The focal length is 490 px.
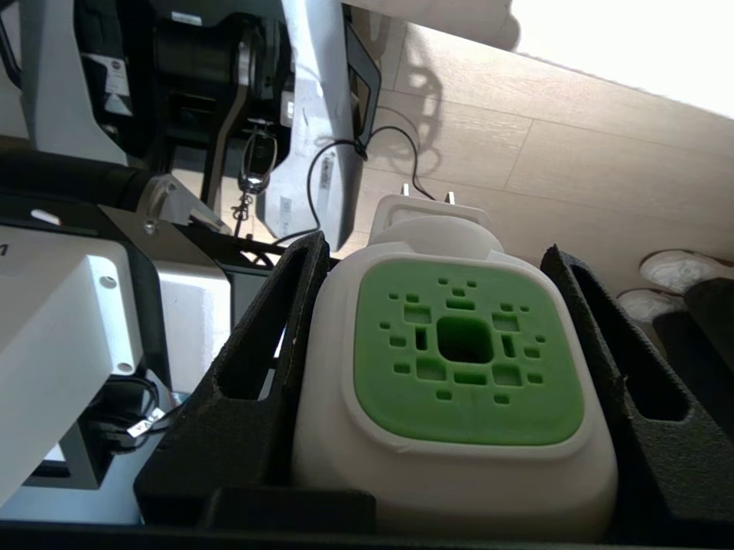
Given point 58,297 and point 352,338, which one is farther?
point 58,297

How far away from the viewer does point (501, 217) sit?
129.3 centimetres

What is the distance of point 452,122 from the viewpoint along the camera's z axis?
43.95 inches

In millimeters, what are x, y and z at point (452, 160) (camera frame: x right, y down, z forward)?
(206, -277, 1188)

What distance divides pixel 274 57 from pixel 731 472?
0.898 meters

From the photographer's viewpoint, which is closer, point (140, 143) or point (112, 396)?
point (112, 396)

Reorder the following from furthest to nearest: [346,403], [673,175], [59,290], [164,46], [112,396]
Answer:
[673,175] → [164,46] → [112,396] → [59,290] → [346,403]

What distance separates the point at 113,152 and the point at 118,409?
2.026ft

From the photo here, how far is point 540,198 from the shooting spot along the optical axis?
48.89 inches

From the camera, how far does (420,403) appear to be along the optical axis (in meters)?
0.072

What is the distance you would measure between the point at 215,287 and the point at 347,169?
580mm

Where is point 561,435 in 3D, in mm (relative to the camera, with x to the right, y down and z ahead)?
(28, 23, 69)

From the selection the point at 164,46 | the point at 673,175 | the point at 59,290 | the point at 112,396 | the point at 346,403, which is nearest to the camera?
the point at 346,403

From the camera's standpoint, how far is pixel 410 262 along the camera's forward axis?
9.3 centimetres

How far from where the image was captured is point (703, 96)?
10.68 inches

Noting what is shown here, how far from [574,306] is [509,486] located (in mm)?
47

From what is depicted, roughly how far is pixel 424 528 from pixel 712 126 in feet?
4.311

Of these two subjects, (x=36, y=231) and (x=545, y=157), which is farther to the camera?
(x=545, y=157)

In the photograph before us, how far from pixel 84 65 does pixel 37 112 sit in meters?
0.150

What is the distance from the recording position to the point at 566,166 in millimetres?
1170

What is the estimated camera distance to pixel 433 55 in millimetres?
1016

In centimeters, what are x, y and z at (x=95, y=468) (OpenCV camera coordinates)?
(-26.8, 19.2, 50.1)

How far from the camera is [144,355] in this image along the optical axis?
46.1cm
